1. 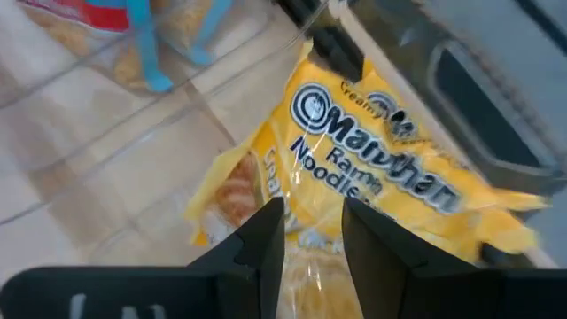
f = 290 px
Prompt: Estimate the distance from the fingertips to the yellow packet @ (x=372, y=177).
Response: That's about 42 mm.

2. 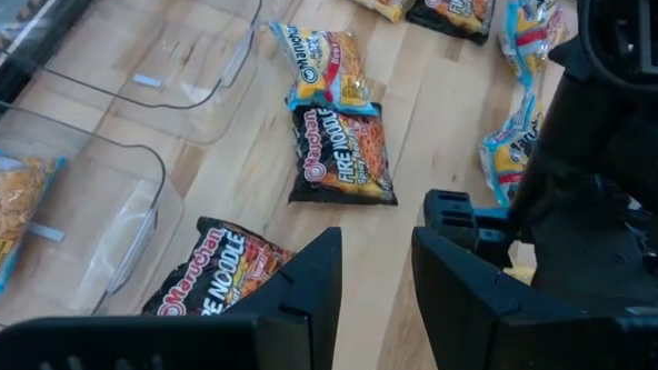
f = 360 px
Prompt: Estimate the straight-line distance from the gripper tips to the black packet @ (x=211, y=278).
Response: It measures 270 mm.

